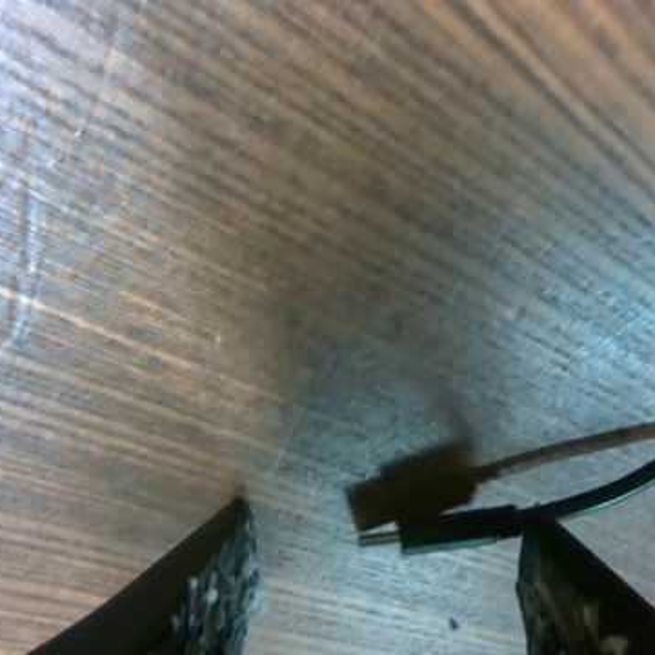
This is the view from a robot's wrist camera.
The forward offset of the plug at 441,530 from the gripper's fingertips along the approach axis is 0.7 centimeters.
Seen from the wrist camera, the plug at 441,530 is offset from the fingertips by 0.9 centimeters right.
